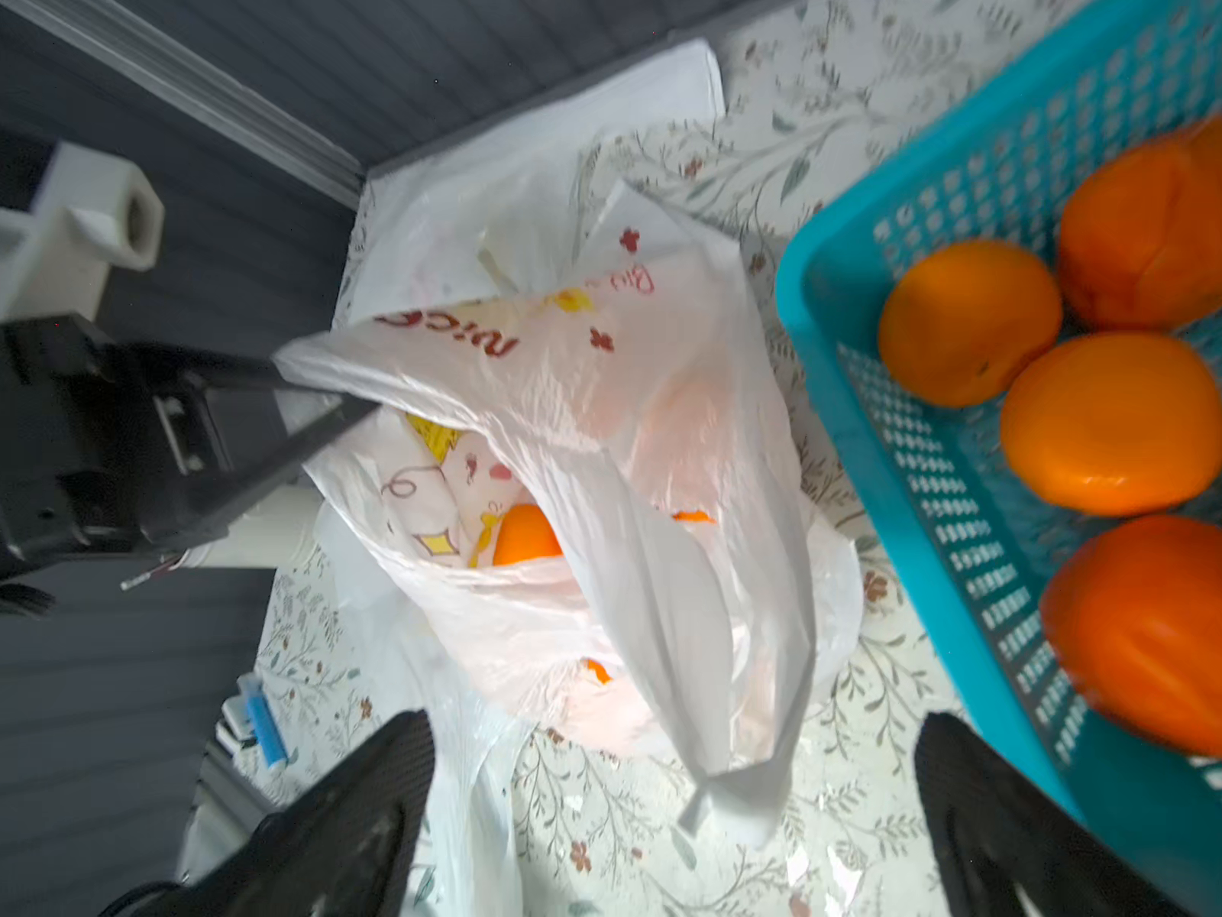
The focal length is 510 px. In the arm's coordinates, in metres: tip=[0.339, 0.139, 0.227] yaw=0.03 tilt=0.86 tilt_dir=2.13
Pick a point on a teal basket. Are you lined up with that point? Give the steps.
Teal basket: pixel (1178, 59)
Going straight down, the gripper lands at: (887, 647)
Error right in the image ≈ 0.135 m
Error up in the image ≈ 0.209 m
Image right, in the arm's axes = (cos(yaw), sin(yaw)) = (cos(0.03), sin(0.03)) = (1.000, 0.030)
Image up, in the arm's axes = (-sin(yaw), cos(yaw)) = (-0.030, 1.000)
Move = error right × image right + error up × image up = 0.135 × (1.000, 0.030) + 0.209 × (-0.030, 1.000) = (0.129, 0.213) m
Target = tip + move = (0.339, 0.139) + (0.129, 0.213) = (0.468, 0.352) m
Distance to move = √(0.129² + 0.213²) = 0.249 m
Lined up (within 0.02 m)? 0.249 ≥ 0.02, so no
